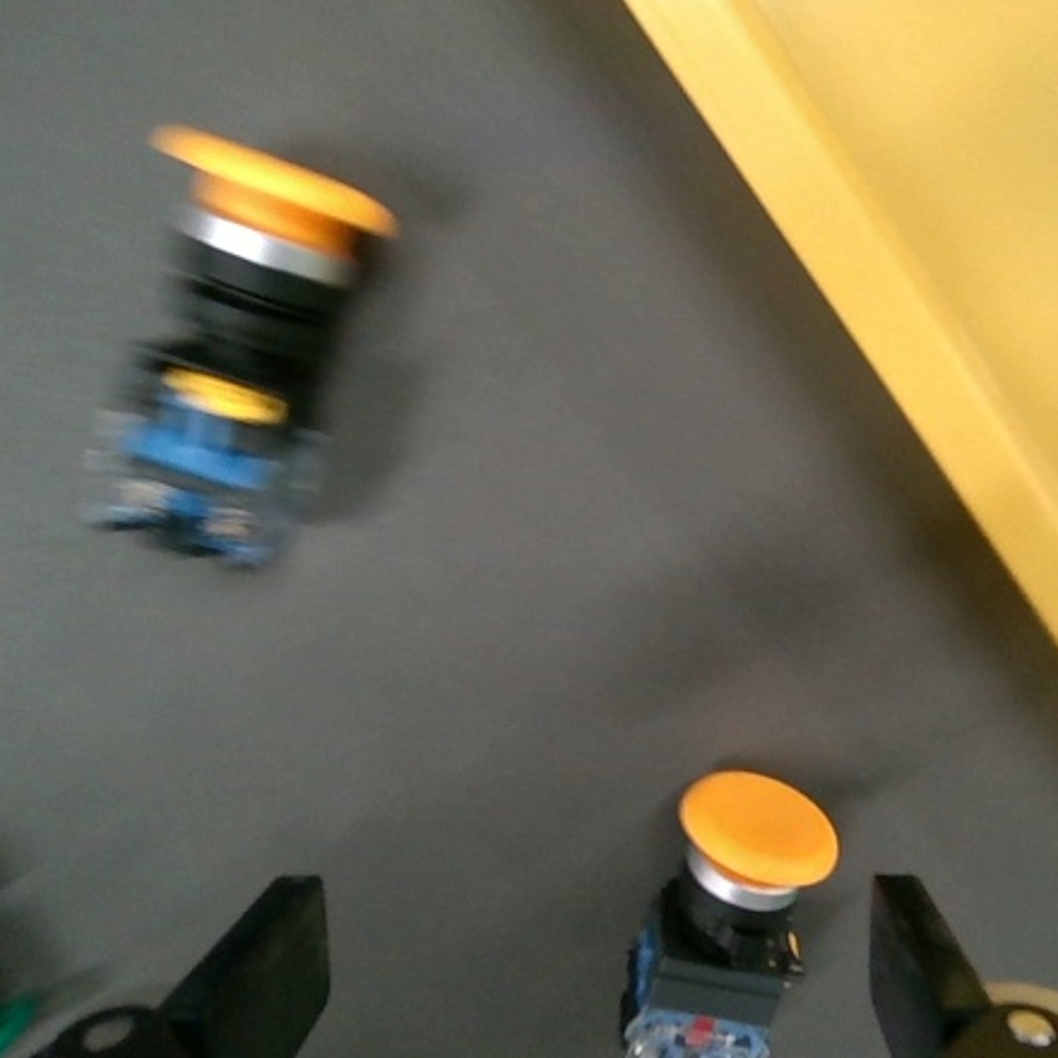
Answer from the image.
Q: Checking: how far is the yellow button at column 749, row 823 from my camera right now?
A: Approximately 8.5 inches.
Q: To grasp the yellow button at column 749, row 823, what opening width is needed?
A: Approximately 1.4 inches.
